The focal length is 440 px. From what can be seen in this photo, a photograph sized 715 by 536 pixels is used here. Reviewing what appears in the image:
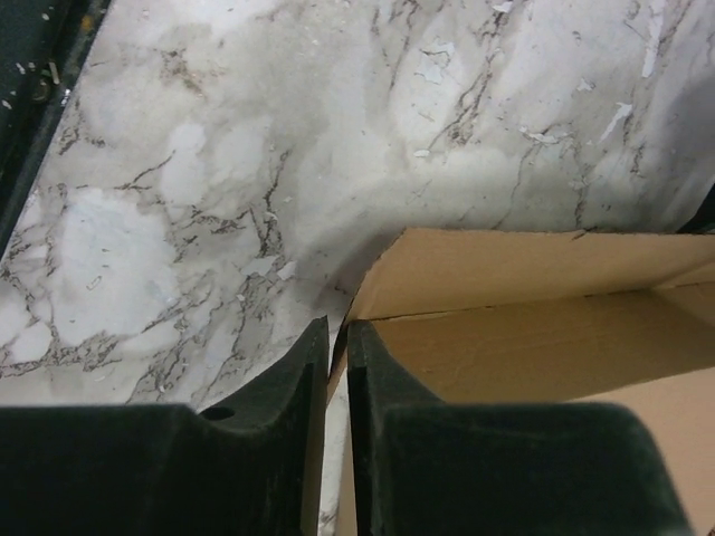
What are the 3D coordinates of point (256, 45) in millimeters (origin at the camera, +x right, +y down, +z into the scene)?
(-31, -67, 130)

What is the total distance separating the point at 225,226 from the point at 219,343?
5.0cm

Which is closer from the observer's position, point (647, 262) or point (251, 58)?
point (251, 58)

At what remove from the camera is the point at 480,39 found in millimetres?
151

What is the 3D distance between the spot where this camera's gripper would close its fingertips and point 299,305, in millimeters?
34

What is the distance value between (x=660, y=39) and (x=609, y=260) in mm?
92

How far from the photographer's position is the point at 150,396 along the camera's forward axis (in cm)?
17.5

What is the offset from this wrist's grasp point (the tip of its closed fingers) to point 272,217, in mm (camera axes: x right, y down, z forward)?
(-24, -37, 7)

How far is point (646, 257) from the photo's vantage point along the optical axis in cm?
20.2

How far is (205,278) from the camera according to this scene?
15.9 centimetres

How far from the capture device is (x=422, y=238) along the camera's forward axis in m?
0.16

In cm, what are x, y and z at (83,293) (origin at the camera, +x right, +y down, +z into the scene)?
(-9.3, 0.8, 14.7)

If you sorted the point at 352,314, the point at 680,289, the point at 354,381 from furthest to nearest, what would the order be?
the point at 680,289 → the point at 352,314 → the point at 354,381

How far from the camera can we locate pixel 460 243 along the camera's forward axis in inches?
6.48

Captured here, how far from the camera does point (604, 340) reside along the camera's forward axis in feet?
0.62

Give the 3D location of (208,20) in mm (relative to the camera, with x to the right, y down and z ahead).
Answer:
(-43, -70, 123)

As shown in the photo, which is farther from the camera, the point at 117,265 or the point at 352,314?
the point at 352,314

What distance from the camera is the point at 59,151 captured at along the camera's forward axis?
0.412 ft

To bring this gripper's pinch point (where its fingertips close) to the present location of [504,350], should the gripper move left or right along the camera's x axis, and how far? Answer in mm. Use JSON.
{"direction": "right", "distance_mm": 65}

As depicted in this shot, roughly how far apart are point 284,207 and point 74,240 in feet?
0.22

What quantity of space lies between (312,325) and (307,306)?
0.157ft

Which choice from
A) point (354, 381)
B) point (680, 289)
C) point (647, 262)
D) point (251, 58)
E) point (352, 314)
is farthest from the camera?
point (680, 289)

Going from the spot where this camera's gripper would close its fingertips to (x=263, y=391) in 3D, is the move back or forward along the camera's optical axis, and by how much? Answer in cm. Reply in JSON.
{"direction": "back", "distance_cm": 6.5}

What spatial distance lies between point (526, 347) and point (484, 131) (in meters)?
0.09

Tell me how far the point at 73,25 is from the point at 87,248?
6.4cm

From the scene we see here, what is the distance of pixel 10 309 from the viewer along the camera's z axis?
0.465ft

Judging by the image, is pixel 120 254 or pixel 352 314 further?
pixel 352 314
